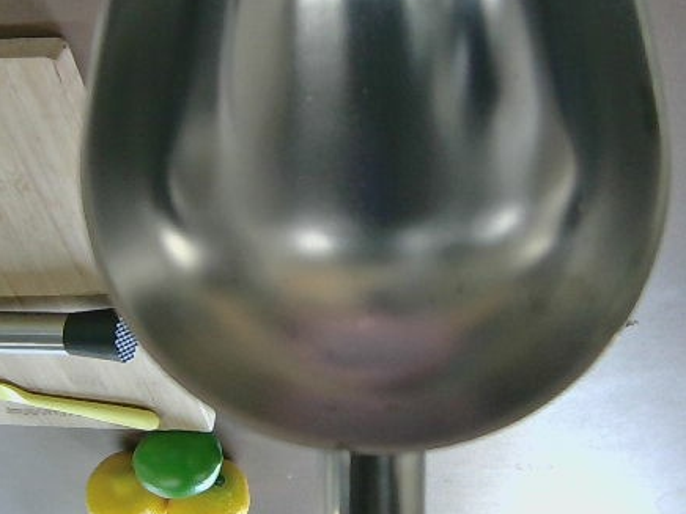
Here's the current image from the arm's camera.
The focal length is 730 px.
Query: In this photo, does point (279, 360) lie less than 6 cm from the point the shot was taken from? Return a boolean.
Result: false
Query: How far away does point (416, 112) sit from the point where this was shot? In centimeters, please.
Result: 10.7 cm
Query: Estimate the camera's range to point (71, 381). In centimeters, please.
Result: 49.1 cm
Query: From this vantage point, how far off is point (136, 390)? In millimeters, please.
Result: 498 mm
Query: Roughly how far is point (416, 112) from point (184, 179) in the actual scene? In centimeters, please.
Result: 3.5 cm
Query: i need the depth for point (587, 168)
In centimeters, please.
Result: 13.4 cm
